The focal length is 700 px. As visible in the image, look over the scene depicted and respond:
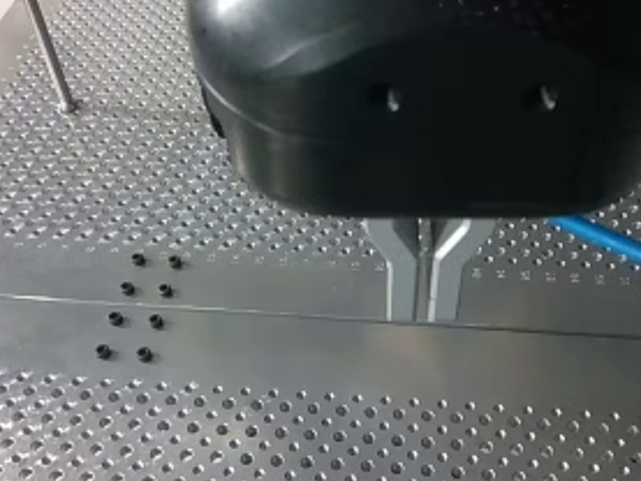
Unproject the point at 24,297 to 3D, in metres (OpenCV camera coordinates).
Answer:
(-0.230, 0.045, 0.567)

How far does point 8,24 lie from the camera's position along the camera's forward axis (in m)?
0.836

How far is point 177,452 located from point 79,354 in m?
0.113

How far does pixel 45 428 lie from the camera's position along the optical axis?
19.20 inches

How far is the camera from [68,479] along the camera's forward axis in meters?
0.462

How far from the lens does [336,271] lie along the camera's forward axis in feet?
1.881

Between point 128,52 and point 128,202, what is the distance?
238 millimetres

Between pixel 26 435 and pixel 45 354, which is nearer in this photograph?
pixel 26 435

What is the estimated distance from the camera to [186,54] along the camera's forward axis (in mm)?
792

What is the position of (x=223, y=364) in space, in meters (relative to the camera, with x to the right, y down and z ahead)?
(-0.071, 0.091, 0.517)

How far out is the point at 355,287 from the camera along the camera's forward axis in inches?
22.10

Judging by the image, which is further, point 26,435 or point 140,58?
point 140,58

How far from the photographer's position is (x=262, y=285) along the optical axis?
0.566 metres

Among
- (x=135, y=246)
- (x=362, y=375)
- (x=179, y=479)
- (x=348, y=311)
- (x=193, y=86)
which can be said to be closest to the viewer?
(x=179, y=479)

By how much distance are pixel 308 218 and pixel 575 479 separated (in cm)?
30.2

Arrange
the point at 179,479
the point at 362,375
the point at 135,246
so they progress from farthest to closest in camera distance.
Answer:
the point at 135,246 → the point at 362,375 → the point at 179,479

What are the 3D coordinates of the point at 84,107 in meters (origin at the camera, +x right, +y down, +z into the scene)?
(-0.234, -0.132, 0.728)

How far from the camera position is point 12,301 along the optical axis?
563 millimetres

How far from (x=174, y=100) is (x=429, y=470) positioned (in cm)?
46.1

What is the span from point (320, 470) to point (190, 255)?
0.219 m

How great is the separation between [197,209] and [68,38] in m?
0.321

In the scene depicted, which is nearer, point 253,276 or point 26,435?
point 26,435

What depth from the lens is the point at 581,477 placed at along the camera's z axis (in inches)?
17.57
